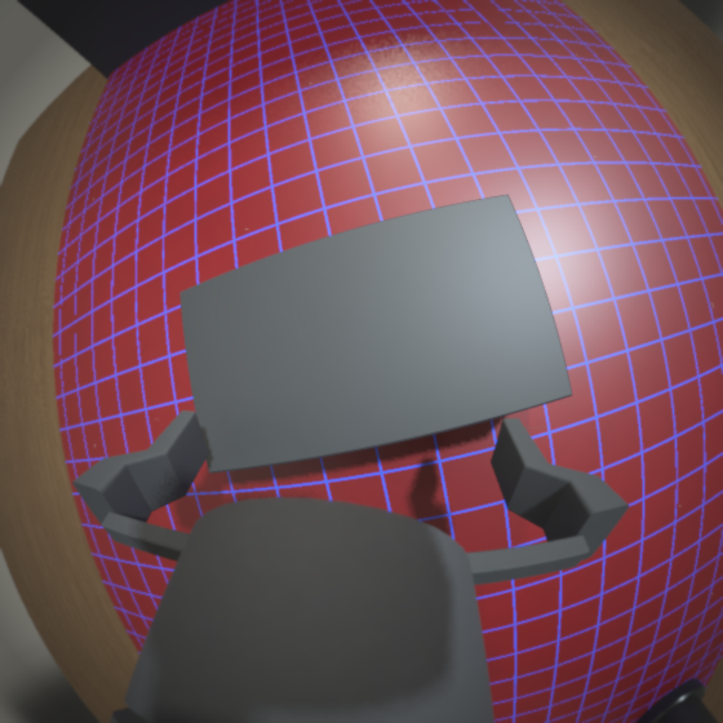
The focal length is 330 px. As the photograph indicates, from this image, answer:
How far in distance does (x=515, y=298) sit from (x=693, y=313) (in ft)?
0.55

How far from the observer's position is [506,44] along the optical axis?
171mm

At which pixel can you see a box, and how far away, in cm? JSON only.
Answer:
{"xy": [372, 338], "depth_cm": 11.9}

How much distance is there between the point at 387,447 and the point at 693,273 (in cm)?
24.1

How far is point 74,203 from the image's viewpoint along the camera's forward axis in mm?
242

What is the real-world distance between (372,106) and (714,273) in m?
0.28

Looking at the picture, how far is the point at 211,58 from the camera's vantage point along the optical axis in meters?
0.22

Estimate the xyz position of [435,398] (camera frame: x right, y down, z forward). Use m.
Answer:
(0.026, 0.013, 0.113)

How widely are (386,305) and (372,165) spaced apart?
119mm

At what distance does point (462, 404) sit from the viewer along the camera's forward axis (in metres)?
0.11

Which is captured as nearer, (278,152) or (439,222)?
(439,222)

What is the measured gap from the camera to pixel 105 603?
4.078ft

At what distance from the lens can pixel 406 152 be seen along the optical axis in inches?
7.03

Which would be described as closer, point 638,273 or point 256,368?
point 256,368

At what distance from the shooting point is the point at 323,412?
0.394 feet

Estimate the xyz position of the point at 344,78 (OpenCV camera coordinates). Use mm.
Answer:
(-14, -220, 192)

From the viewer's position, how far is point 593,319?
0.15m
